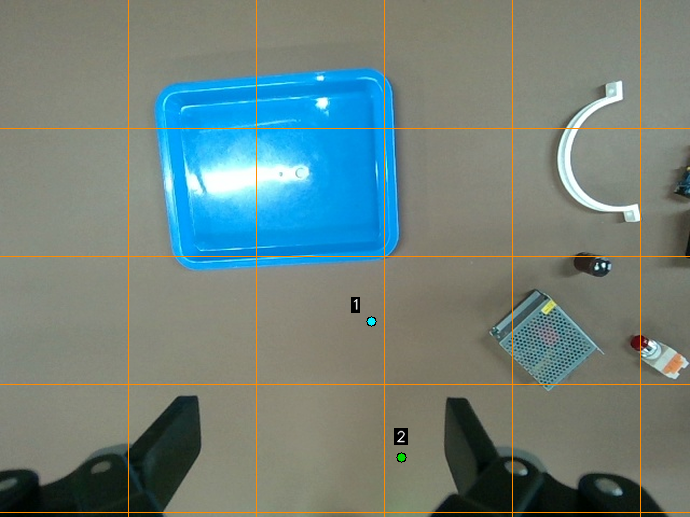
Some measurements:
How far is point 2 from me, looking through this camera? 68.7 cm
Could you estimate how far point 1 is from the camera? 65.3 cm
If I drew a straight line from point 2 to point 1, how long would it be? 23.8 cm
